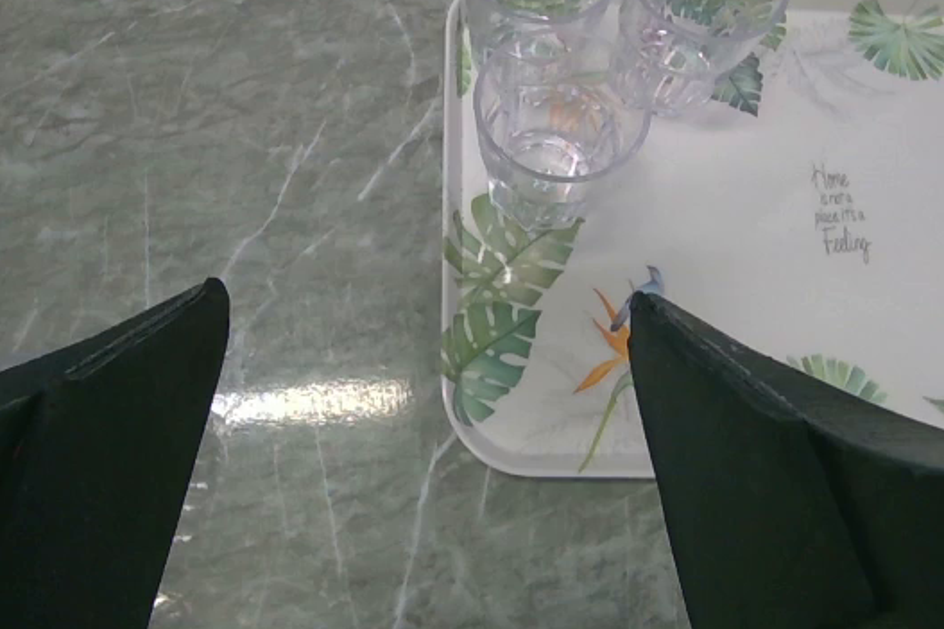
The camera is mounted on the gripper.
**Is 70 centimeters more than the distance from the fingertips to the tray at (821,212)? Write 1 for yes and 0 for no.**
1

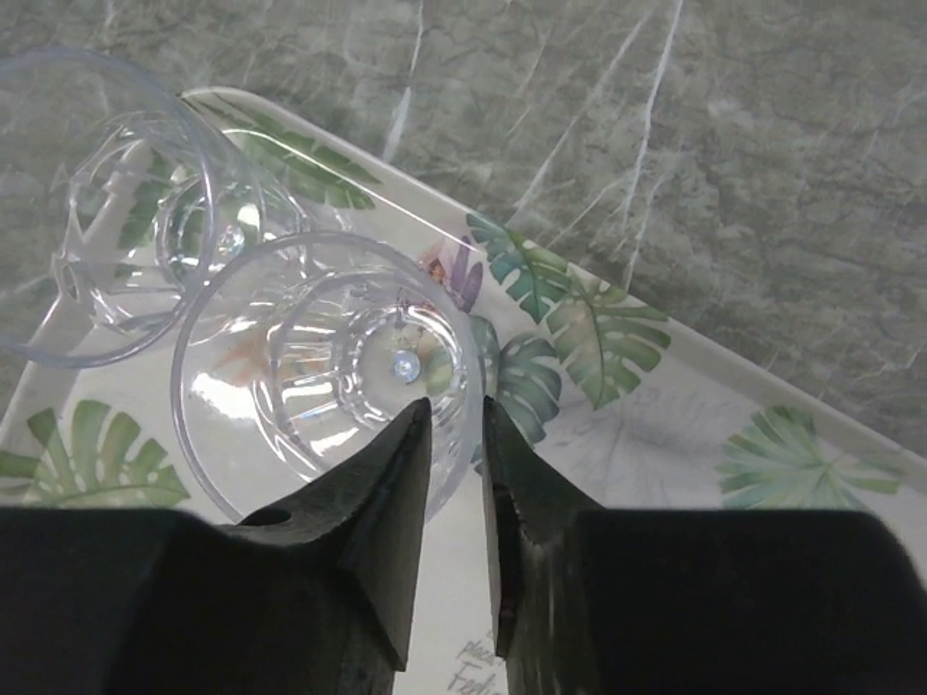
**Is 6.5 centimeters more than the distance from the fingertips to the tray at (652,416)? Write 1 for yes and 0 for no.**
0

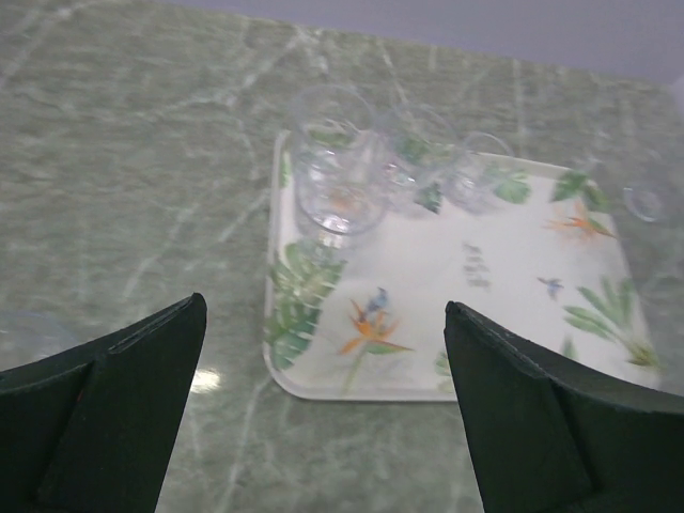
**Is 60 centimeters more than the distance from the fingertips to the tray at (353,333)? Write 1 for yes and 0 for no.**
1

